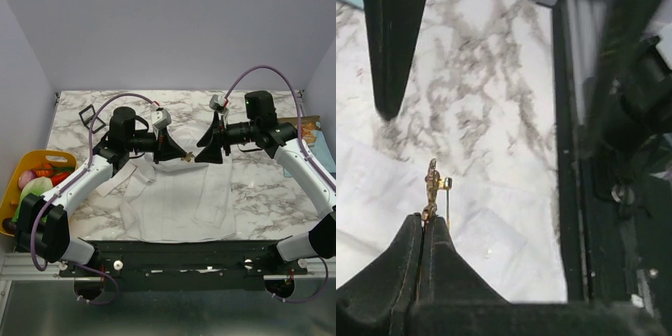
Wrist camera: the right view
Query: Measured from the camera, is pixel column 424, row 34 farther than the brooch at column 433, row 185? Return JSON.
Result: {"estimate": true}
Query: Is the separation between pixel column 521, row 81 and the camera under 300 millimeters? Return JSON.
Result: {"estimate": false}
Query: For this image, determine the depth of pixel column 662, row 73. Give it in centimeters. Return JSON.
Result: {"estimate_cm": 45.9}
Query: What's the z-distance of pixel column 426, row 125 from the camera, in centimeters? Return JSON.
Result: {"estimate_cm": 47.8}
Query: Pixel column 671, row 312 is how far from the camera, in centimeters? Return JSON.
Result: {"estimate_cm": 47.4}
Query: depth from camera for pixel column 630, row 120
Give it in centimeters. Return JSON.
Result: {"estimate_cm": 51.6}
